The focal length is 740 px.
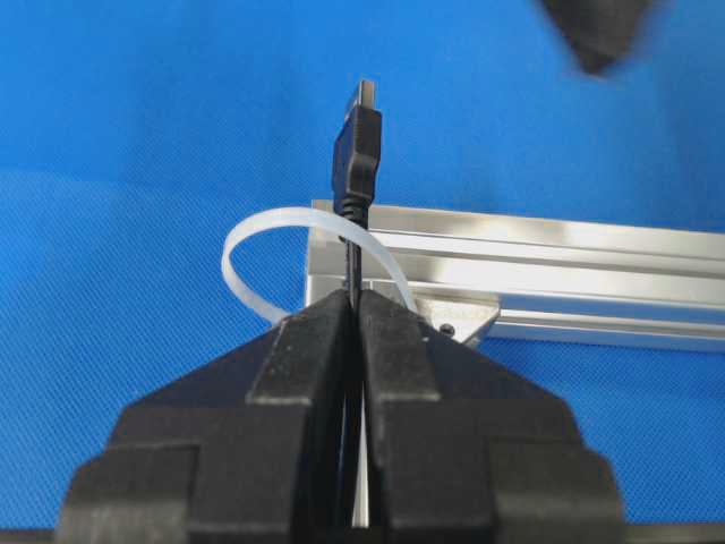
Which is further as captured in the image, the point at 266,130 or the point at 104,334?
the point at 266,130

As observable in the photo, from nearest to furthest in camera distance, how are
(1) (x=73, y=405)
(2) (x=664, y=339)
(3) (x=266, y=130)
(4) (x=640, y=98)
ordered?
(1) (x=73, y=405), (2) (x=664, y=339), (3) (x=266, y=130), (4) (x=640, y=98)

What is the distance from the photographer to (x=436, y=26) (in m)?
0.325

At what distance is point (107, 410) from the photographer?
209 millimetres

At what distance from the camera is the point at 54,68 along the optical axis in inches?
11.04

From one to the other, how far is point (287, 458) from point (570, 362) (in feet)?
0.575

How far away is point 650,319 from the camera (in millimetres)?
228

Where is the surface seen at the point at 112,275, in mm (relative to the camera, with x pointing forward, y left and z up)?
(234, 78, 2)

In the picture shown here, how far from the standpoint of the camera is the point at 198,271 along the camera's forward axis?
0.784ft

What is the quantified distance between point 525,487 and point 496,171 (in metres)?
0.215

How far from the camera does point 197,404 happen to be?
0.302ft

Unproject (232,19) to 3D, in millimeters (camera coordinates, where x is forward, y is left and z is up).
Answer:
(309, 53, 110)

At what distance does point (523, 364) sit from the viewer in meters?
0.235

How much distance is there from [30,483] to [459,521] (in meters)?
0.158

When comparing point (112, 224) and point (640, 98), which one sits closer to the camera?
point (112, 224)

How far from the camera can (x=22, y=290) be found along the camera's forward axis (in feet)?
0.745

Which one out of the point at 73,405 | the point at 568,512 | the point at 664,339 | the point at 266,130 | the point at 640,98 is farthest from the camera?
the point at 640,98

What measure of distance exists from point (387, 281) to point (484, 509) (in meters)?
0.136

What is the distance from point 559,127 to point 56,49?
0.201 metres

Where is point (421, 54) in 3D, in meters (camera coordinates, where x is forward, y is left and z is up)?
(0.312, -0.027, 0.096)

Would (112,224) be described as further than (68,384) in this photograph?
Yes

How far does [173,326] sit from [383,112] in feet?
0.401

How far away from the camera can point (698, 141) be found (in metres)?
0.305
